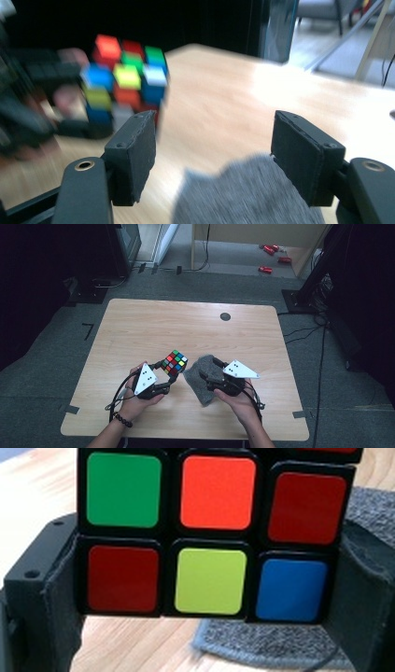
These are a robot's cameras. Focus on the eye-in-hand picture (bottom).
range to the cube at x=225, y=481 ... 8.2 cm
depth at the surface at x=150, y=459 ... 8.0 cm
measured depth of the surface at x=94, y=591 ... 8.9 cm
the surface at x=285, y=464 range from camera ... 8.2 cm
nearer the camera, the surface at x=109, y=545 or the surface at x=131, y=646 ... the surface at x=109, y=545
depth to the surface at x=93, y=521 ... 8.5 cm
